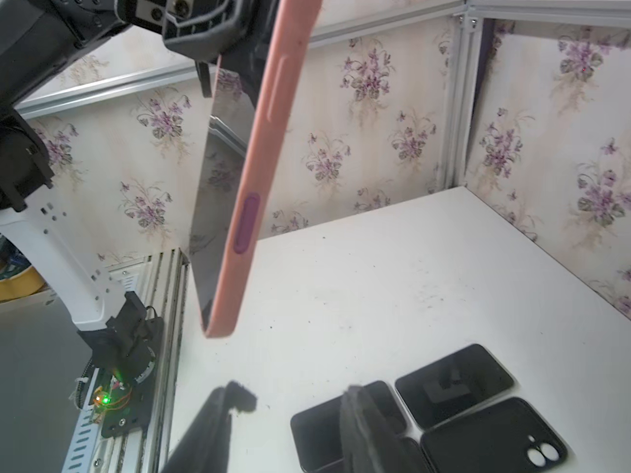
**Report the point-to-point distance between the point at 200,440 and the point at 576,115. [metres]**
0.744

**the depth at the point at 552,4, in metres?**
0.505

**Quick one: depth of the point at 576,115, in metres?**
0.597

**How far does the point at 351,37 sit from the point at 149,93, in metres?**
0.419

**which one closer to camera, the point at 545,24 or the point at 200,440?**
point at 200,440

